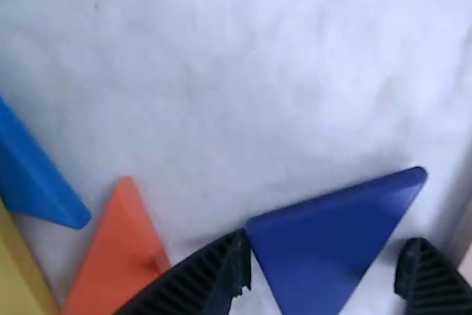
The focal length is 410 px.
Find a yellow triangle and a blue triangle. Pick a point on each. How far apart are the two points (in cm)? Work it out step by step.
Yellow triangle: at (12, 308), depth: about 11.3 cm
Blue triangle: at (316, 246), depth: about 10.9 cm
Gap in the image plane: about 8.4 cm
Depth gap = 11.3 - 10.9 = 0.4 cm
Total distance = sqrt(gap in the image plane^2 + depth gap^2) = sqrt(8.4^2 + 0.4^2) = 8.4 cm
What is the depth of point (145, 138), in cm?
10.4
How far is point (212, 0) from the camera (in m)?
0.091
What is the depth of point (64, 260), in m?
0.122
